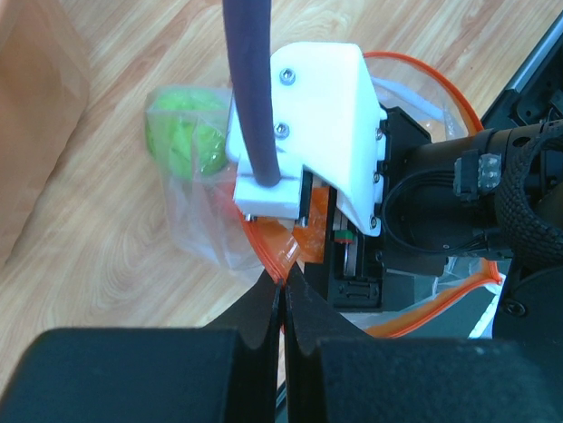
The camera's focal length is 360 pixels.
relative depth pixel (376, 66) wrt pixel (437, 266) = 13 cm
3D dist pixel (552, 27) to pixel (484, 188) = 36 cm
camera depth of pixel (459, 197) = 15 cm
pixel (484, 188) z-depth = 14 cm
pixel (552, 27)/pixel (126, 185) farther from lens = pixel (552, 27)
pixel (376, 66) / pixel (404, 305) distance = 23 cm
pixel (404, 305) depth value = 19 cm
